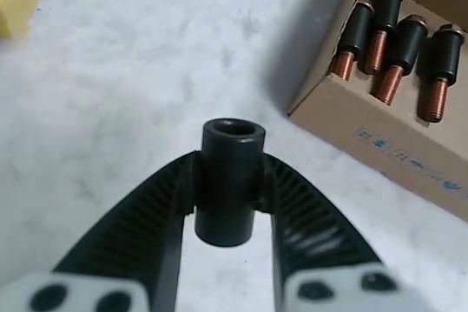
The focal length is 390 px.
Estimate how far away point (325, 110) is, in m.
0.203
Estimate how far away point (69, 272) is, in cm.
8.0
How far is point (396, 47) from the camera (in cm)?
24.7
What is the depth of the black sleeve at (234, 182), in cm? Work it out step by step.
Real size ≈ 2.0 cm
Edge pixels: (200, 181), (262, 184)
Apparent size = √((262 − 200)² + (184 − 181)²) = 62 px
Depth = focal length × real size / apparent size = 390 × 2.0 / 62 = 12.6 cm
